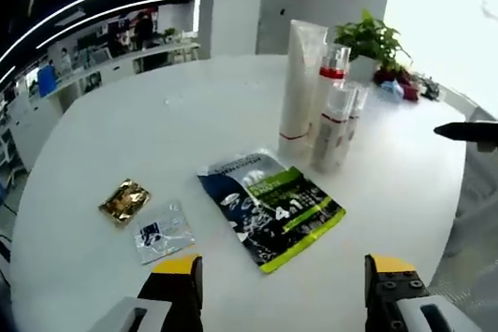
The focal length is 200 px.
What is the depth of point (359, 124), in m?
0.415
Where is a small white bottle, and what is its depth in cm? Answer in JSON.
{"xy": [340, 97], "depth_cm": 20.2}
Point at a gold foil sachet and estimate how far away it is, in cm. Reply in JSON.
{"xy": [128, 199], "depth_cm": 19.3}
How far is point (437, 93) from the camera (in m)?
1.025
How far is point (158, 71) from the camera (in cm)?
70.6
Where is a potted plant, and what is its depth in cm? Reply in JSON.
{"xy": [372, 40], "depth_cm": 65.3}
